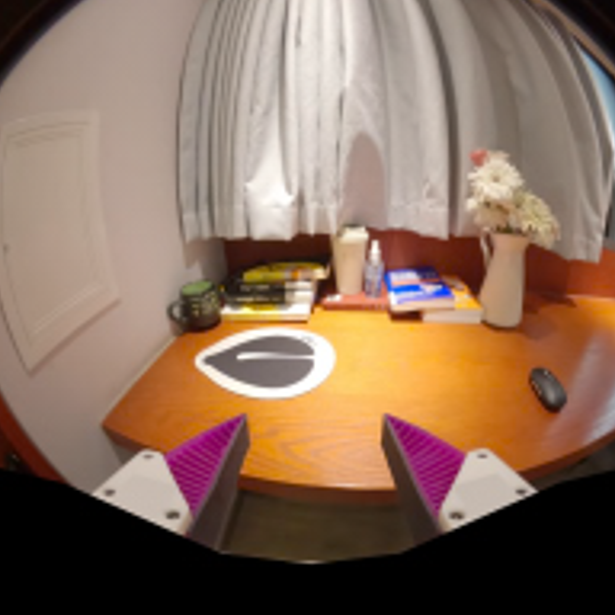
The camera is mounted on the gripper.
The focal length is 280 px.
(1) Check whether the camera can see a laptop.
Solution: No.
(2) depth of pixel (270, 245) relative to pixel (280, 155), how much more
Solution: 28.3 cm.
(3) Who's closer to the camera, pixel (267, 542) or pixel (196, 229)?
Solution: Pixel (196, 229).
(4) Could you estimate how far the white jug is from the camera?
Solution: 65.6 cm.
